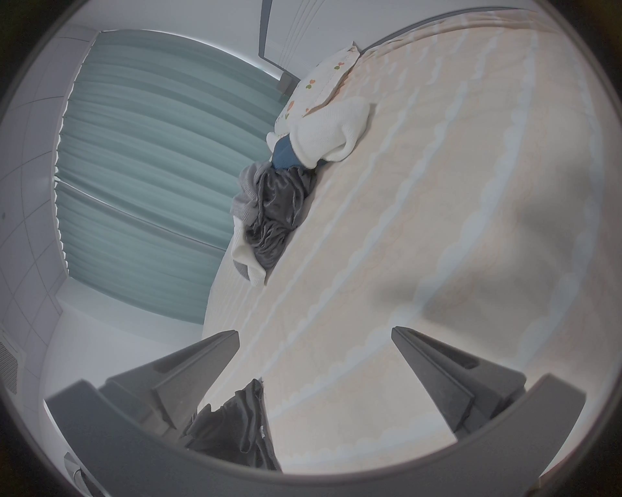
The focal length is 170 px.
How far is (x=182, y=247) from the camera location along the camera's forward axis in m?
1.588

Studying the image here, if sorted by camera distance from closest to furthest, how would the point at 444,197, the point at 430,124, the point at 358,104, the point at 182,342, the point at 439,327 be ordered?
the point at 439,327 → the point at 444,197 → the point at 430,124 → the point at 358,104 → the point at 182,342

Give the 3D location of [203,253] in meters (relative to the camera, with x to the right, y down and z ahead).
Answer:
(-1.214, 0.050, 1.703)

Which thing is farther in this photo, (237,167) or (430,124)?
(237,167)

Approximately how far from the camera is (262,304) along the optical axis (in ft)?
1.101

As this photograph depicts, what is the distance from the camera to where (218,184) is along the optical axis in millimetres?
1368

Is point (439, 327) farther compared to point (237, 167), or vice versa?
point (237, 167)

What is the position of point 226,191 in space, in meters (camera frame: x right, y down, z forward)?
(-0.788, -0.539, 1.423)

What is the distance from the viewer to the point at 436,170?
123mm

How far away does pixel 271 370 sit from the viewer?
0.229 metres

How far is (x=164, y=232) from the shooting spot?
1.416m

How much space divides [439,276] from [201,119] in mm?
1716

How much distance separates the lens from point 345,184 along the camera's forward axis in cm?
23.6

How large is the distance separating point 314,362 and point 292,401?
0.071m

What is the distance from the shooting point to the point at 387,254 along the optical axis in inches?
5.74

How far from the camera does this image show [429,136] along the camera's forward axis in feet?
0.442

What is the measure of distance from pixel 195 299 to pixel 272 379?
2.456 m

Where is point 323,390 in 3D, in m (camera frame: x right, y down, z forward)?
(0.014, 0.147, 0.143)

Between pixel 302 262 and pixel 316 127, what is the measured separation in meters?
0.214

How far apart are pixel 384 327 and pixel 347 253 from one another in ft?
0.296

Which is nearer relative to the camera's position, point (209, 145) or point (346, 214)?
point (346, 214)

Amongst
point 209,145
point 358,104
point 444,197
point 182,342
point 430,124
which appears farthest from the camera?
point 182,342

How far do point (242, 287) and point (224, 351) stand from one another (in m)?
0.474
